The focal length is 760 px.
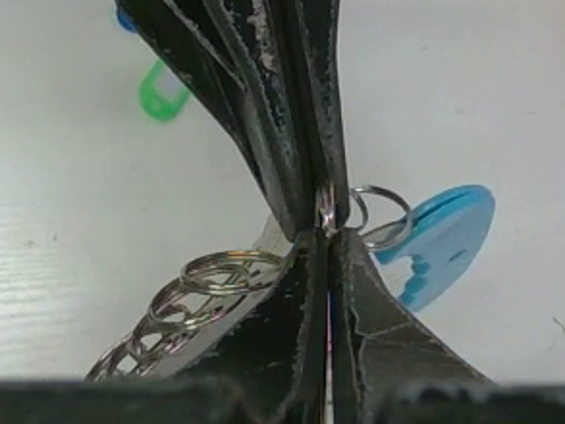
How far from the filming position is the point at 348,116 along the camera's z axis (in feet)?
1.277

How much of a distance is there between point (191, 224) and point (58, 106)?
0.084 meters

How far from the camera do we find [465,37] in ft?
1.398

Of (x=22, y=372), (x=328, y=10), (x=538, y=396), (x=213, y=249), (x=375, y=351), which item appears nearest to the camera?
(x=538, y=396)

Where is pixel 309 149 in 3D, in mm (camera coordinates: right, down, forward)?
(6, -13, 155)

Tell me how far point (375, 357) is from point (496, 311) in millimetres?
299

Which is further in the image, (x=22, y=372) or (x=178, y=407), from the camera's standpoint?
(x=22, y=372)

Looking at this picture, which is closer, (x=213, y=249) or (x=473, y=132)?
(x=213, y=249)

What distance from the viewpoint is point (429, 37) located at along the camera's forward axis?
16.53 inches

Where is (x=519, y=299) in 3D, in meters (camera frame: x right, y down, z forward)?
(0.119, 0.044, 0.372)

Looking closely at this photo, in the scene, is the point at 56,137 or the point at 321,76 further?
the point at 56,137

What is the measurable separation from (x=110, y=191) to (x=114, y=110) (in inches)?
1.64

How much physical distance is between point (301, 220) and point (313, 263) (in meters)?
0.038

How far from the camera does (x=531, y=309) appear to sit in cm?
37.1

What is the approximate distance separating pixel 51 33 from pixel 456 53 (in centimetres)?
21.8

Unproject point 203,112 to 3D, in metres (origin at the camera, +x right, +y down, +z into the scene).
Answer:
(-0.038, -0.049, 0.373)

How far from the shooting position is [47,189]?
0.342 m

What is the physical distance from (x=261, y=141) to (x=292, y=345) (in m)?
0.072

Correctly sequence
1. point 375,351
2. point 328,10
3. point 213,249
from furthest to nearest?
point 213,249 → point 328,10 → point 375,351

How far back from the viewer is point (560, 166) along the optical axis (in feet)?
1.336

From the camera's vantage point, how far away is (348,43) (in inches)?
15.99

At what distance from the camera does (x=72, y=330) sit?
32.3 cm

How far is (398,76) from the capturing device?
405 millimetres
